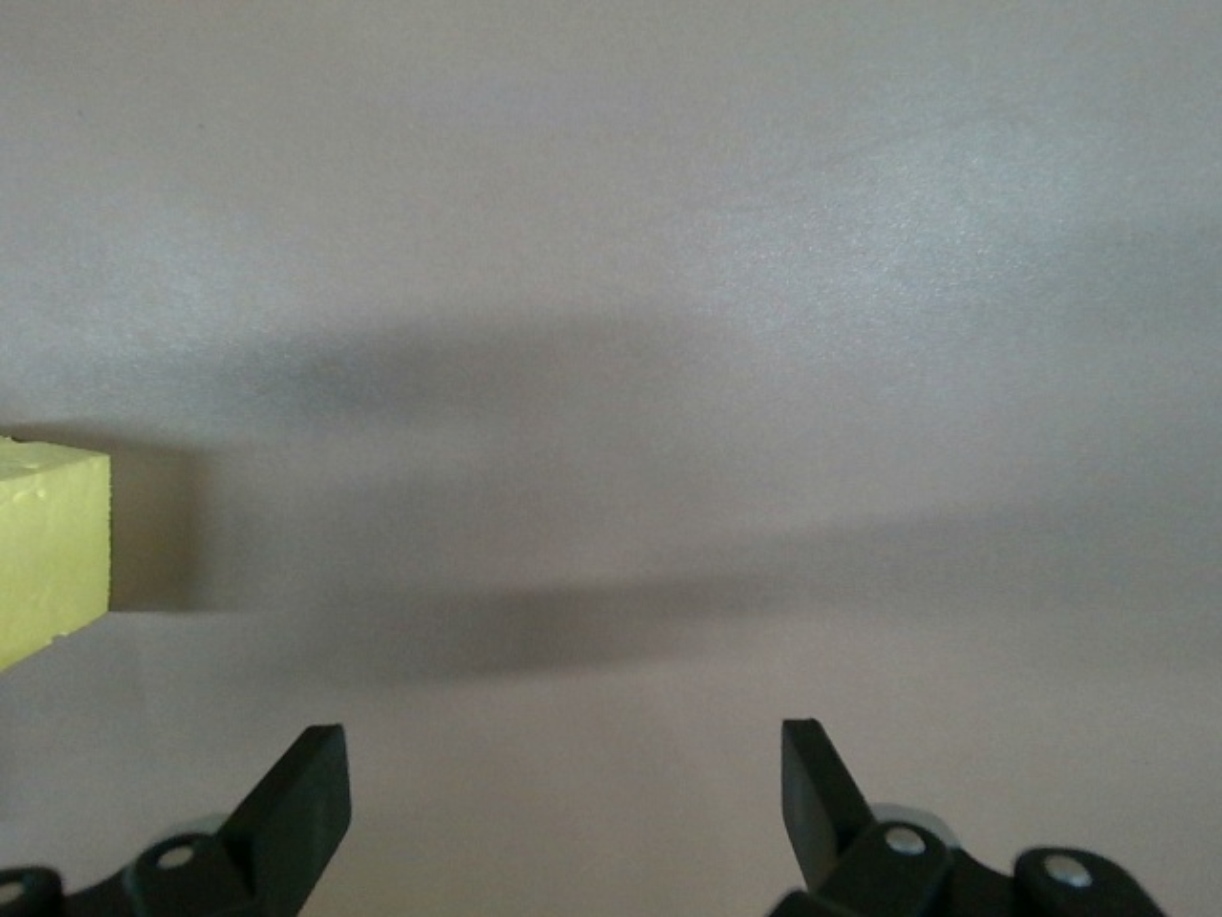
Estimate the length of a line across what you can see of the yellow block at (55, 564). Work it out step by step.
True size ~ 6.2 cm
Opposite edges: (55, 446), (55, 637)
Size in the image = 637 - 446 = 191 px
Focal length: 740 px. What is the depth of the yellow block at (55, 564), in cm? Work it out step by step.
Distance from the camera = focal length * true size / size in the image = 740 * 6.2 / 191 = 24.0 cm
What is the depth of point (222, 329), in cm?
24.0
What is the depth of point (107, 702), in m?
0.268
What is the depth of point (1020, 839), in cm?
26.4
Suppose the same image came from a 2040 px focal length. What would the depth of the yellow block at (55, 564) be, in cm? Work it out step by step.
Distance from the camera = focal length * true size / size in the image = 2040 * 6.2 / 191 = 66.2 cm
